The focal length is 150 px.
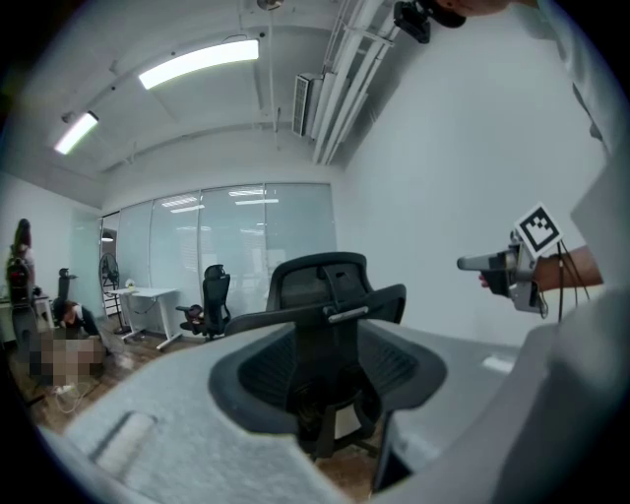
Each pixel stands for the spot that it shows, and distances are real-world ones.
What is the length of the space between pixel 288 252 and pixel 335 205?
1044mm

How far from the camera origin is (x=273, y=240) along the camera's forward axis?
210.3cm

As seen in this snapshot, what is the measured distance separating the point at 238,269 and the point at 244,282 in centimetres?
20.4

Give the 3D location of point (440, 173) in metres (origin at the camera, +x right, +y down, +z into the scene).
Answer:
(0.806, -0.520, 0.775)

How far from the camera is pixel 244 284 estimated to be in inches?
78.23

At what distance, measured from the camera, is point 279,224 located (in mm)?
2132

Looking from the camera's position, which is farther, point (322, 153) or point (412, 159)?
point (322, 153)

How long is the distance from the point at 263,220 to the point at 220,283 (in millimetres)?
1057

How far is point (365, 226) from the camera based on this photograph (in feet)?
6.195

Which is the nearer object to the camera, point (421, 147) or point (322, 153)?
point (421, 147)

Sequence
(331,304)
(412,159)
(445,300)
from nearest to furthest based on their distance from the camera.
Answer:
(331,304) < (445,300) < (412,159)

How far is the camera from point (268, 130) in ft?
7.031

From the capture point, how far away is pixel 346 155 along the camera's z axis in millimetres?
2222

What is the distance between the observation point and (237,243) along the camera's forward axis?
1996 millimetres

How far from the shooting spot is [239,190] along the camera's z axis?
2.028 meters

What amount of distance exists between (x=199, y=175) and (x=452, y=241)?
326.8 cm

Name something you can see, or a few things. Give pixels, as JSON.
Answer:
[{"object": "chair", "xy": [325, 326]}]

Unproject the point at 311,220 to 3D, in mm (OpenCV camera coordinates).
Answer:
(-141, -453, 2233)
